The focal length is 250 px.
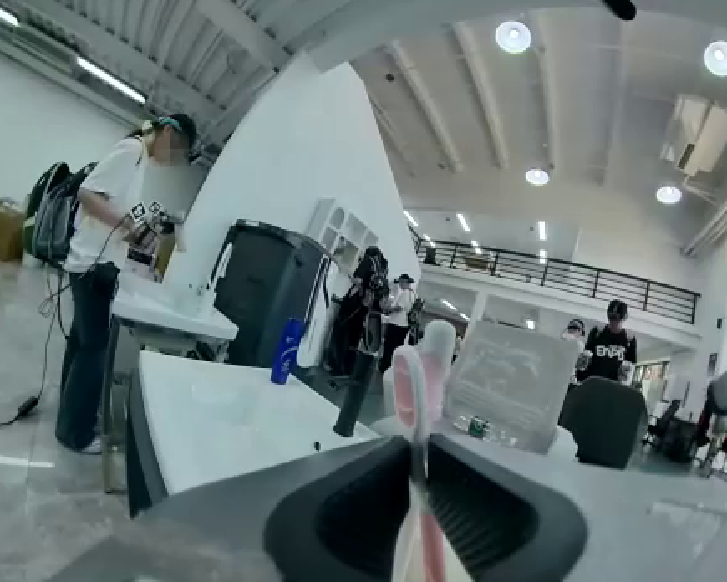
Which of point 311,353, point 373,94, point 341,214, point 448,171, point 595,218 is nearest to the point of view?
point 311,353

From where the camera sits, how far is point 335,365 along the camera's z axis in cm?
262.7

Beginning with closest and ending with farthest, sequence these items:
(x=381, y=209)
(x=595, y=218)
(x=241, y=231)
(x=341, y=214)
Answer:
(x=241, y=231)
(x=341, y=214)
(x=381, y=209)
(x=595, y=218)

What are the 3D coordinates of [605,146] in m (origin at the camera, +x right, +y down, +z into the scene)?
(4.898, -3.236, 3.443)

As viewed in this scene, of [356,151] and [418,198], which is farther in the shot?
[418,198]

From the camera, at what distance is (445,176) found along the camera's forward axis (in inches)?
277.08

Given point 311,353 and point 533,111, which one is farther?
point 533,111

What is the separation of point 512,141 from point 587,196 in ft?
7.59

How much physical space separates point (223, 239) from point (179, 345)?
86.6cm

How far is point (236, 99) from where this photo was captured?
2558 mm

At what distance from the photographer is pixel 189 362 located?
1.826 feet

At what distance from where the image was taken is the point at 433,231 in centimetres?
820.3

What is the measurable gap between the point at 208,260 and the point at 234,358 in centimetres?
67.4

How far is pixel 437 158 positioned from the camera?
668.8 centimetres

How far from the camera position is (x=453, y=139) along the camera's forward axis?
5.91 meters

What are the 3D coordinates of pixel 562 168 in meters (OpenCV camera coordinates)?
(4.704, -3.158, 4.689)

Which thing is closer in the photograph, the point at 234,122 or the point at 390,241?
the point at 234,122

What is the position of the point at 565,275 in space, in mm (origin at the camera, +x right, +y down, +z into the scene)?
(4620, -444, 4679)

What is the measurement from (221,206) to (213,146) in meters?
2.82

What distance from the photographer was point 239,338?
1361 millimetres

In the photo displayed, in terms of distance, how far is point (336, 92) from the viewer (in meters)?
2.66

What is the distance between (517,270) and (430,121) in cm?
434.1

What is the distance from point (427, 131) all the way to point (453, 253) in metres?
3.38
